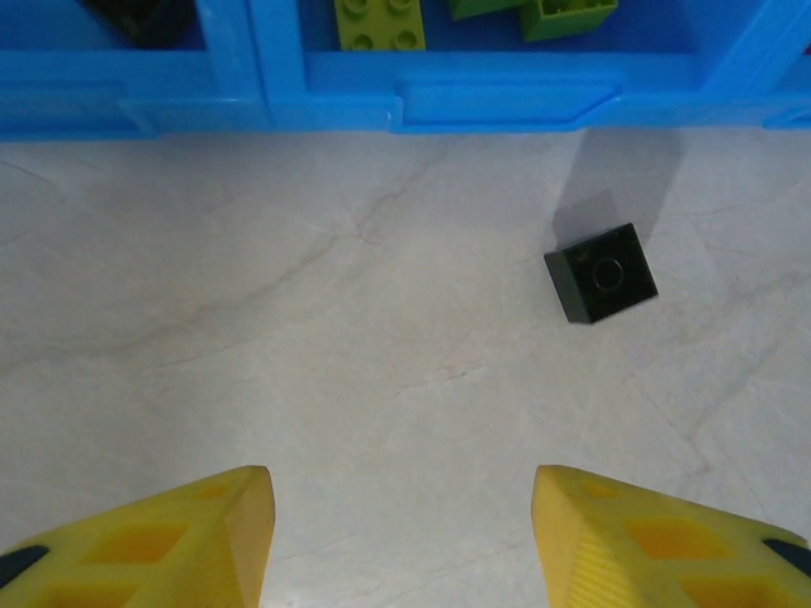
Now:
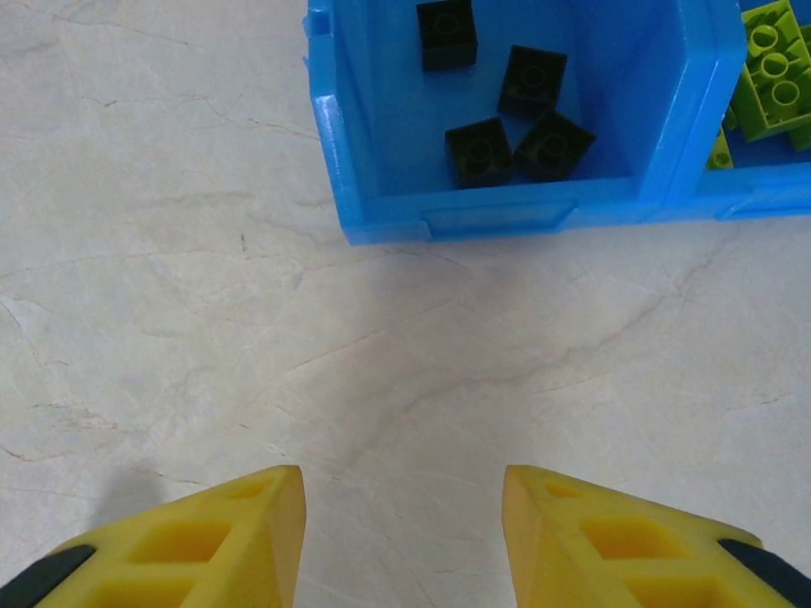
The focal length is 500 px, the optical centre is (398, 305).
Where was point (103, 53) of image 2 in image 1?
out of view
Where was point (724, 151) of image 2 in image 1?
[412, 28]
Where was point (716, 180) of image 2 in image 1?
[349, 67]
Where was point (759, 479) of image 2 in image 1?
[433, 469]
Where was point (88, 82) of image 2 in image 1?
out of view
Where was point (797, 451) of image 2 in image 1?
[480, 434]
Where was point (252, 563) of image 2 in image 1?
on the gripper
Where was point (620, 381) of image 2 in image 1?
[269, 351]
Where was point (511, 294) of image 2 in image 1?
[121, 227]
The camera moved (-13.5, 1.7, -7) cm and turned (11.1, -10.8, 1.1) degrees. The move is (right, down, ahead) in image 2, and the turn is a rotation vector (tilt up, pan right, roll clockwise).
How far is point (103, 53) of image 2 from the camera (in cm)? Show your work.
In image 1: out of view, so can't triangulate
Depth ≈ 33.0 cm
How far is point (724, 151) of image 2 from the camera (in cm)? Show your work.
In image 1: (412, 28)
Lens distortion: small
Corrected for the turn = (412, 28) rotated by (-11.1, 10.8, -1.1) degrees = (499, 138)
Parallax in x = 499 - 724 = -225 px
Pixels from centre = 499 - 398 = 101 px
Depth = (focal length · move right - pixels from centre · move ahead) / parallax = (500 · (-13.5) - 101 · (-7)) / (-225) = (-6750 - (-707)) / (-225) = -6043 / (-225) = 26.9 cm
